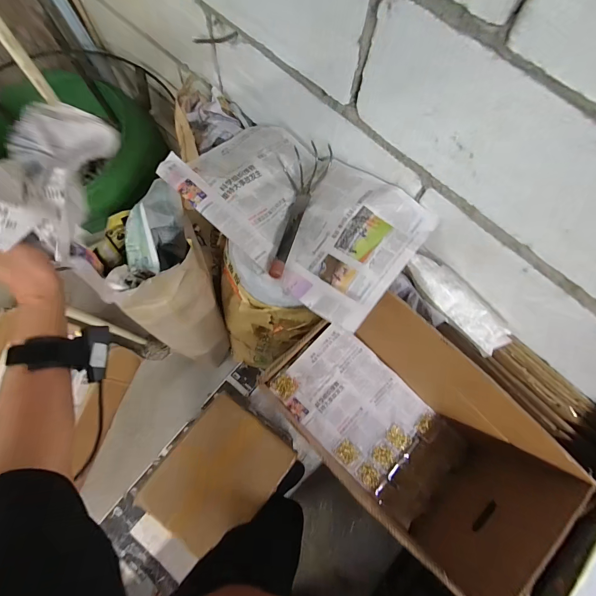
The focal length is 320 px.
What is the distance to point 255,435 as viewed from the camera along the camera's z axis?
81.1 cm

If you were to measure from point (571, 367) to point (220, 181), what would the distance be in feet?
2.776

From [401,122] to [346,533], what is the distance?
1.336 meters

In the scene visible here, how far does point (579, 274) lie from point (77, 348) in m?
0.740

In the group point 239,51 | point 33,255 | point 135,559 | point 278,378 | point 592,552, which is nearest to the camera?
point 33,255

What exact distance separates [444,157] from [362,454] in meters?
0.783

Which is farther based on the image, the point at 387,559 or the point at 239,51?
the point at 387,559

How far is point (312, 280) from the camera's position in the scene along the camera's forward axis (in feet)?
1.994

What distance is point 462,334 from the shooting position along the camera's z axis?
27.37 inches

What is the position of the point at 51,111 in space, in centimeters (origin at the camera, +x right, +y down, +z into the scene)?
(-30.7, -22.9, 40.1)

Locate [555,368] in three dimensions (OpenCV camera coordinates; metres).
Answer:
(0.574, 0.160, 0.703)

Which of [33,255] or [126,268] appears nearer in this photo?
[33,255]

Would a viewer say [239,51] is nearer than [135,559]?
Yes

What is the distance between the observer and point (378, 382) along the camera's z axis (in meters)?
0.969

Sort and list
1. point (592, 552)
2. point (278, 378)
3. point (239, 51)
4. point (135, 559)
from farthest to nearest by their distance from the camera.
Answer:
point (135, 559)
point (278, 378)
point (239, 51)
point (592, 552)

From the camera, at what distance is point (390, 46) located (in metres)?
0.489

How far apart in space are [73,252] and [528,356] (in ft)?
2.902

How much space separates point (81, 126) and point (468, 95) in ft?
1.718

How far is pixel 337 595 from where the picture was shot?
1.078 m

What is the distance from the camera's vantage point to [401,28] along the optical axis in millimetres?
462

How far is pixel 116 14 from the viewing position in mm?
1044

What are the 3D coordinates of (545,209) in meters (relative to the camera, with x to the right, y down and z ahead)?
(0.369, -0.128, 0.484)

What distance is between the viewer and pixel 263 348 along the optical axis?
106.8 centimetres
